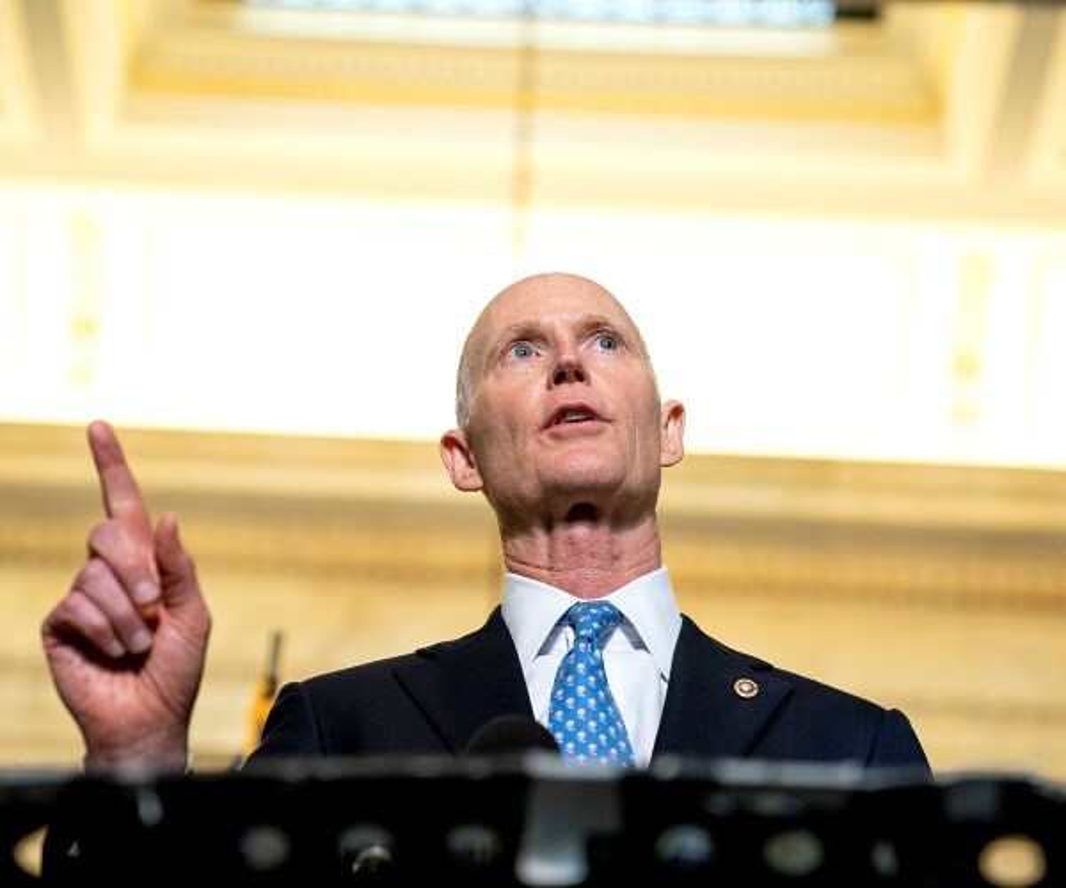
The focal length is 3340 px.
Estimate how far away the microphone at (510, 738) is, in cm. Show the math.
Edge pixels: (463, 750), (557, 744)
True span parallel to the image plane ≈ 4.8 cm
Span in pixels = √((557 − 463)² + (750 − 744)²) = 94 px
Distance = focal length × true span ÷ span in pixels = 3340 × 4.8 ÷ 94 = 170.6 cm
